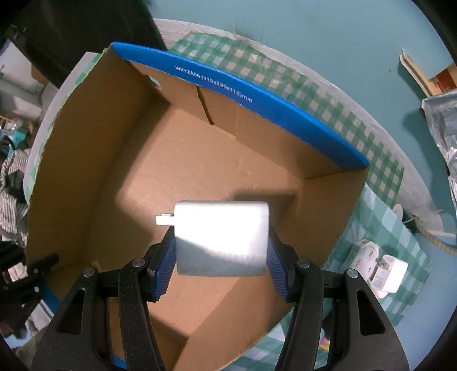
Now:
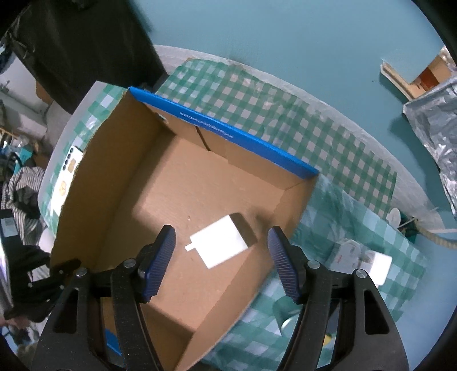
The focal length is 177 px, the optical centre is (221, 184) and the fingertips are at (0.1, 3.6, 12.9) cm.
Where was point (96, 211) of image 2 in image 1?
[75, 197]
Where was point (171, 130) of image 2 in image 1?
[165, 98]
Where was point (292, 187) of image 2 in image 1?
[318, 177]
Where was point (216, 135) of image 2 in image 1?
[226, 99]
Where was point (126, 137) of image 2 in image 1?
[108, 105]
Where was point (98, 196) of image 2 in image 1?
[75, 179]
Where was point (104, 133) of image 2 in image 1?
[80, 99]
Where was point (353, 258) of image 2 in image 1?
[370, 262]
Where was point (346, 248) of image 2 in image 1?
[365, 251]
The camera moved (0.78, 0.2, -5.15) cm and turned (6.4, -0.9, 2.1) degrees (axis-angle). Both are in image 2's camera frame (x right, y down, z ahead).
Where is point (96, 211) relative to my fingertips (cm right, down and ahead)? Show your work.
Match in image 1: (75, 197)
Lens distortion: too large to triangulate
Estimated depth: about 20.8 cm
Right of the camera: about -18.1 cm
Down from the camera: about 3.9 cm
Offset = (right, down, depth) - fingertips = (-18.1, 3.9, 20.8) - (0.1, 3.6, 12.9) = (-18.2, 0.3, 7.9) cm
If I closed now, would that point be between the fingertips? no
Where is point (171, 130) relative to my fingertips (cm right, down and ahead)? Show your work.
Match in image 1: (165, 98)
Lens distortion: too large to triangulate
Estimated depth: about 25.3 cm
Right of the camera: about -7.6 cm
Down from the camera: about -8.3 cm
Offset = (right, down, depth) - fingertips = (-7.6, -8.3, 25.3) - (0.1, 3.6, 12.9) = (-7.7, -11.9, 12.4) cm
If I closed now, would that point be between the fingertips? no
